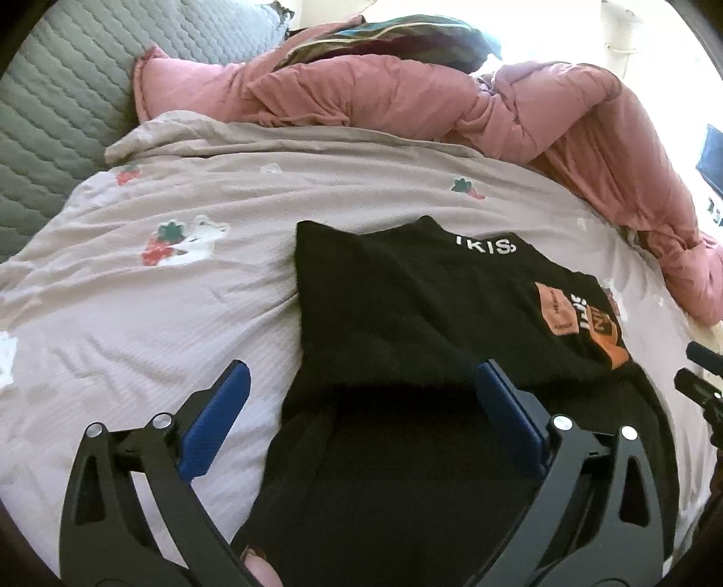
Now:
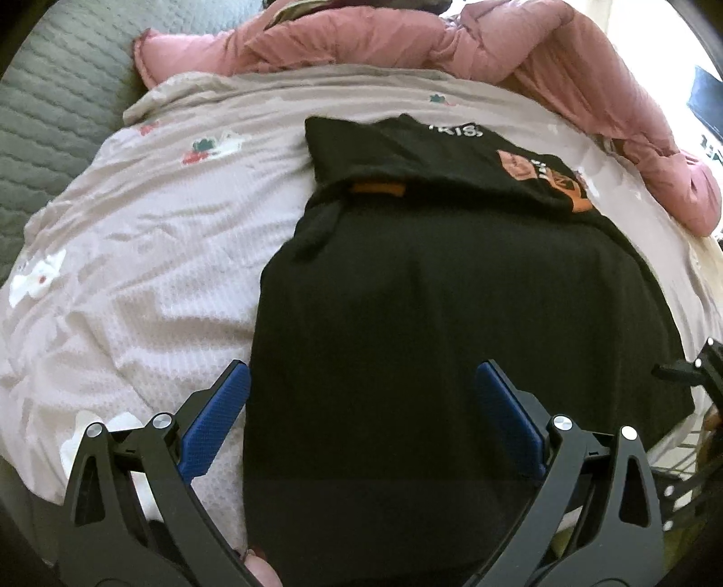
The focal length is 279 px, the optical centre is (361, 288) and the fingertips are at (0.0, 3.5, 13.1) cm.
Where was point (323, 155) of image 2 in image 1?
[314, 301]
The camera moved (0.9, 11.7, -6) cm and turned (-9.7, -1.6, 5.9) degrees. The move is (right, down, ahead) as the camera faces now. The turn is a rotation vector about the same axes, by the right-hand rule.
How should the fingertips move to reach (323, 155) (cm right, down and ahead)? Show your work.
Same point in image 1: (314, 301)
Lens distortion: too large to triangulate
Depth by eye ≈ 26.0 cm
Right of the camera ≈ -3.8 cm
Down from the camera ≈ -13.6 cm
From the fingertips = (right, down, depth) − fingertips = (-3.8, -13.6, 26.0) − (0.0, 3.5, 13.1) = (-3.8, -17.1, 12.9) cm
Between the fingers? no
